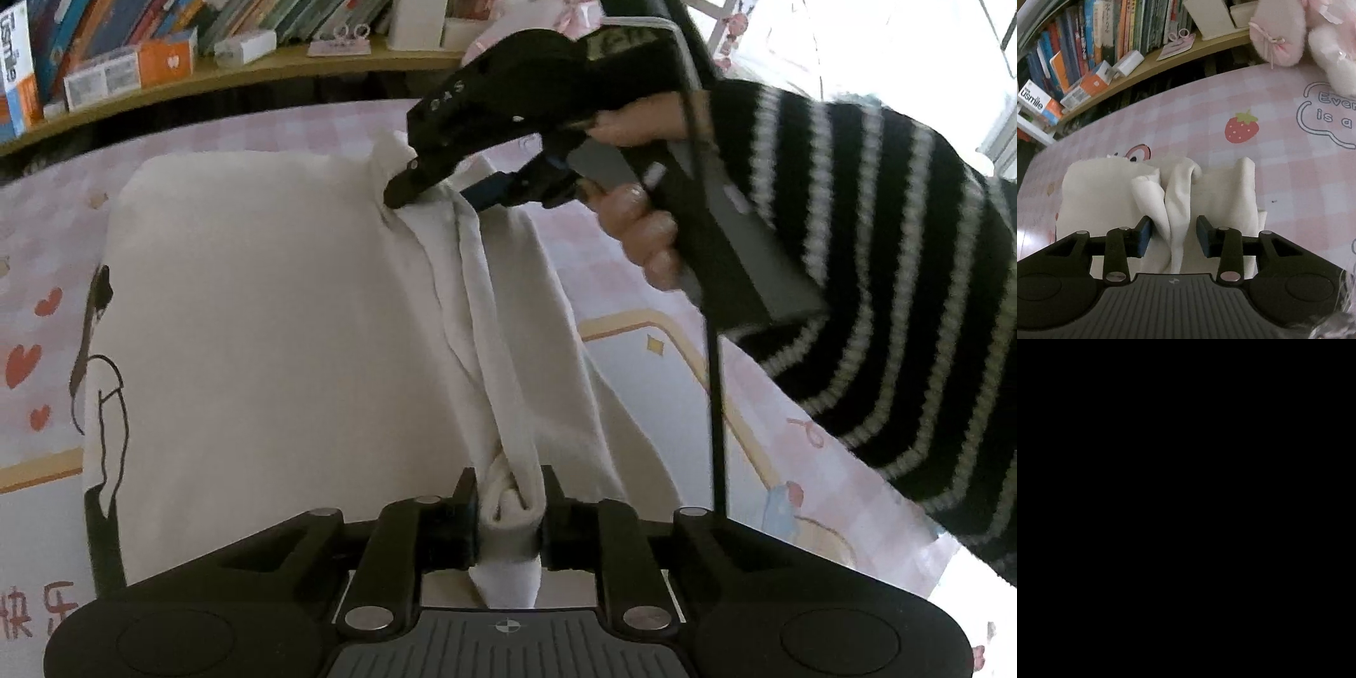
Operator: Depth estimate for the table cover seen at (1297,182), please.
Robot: 14.5 centimetres.
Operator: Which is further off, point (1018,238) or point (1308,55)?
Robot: Point (1018,238).
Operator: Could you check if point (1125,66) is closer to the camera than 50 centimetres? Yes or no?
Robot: Yes.
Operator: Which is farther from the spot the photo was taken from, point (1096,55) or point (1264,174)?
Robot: Point (1096,55).
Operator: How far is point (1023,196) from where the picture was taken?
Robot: 45.4 centimetres.
